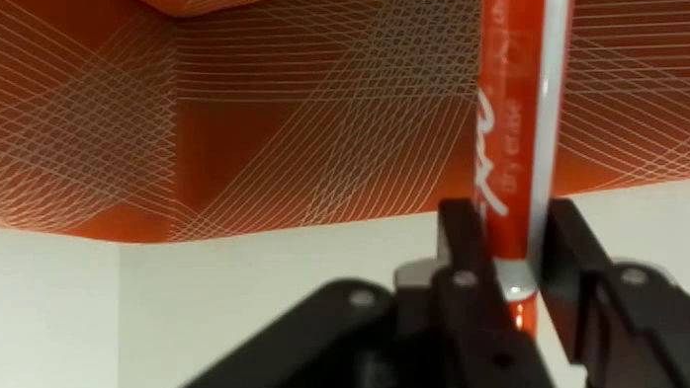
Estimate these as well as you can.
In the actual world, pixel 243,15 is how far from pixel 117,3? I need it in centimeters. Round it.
19 cm

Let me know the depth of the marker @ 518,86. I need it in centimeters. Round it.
14 cm

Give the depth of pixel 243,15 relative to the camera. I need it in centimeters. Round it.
112 cm

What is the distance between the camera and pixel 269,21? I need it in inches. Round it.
43 in

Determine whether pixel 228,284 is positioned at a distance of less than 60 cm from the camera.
no

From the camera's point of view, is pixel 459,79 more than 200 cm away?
no

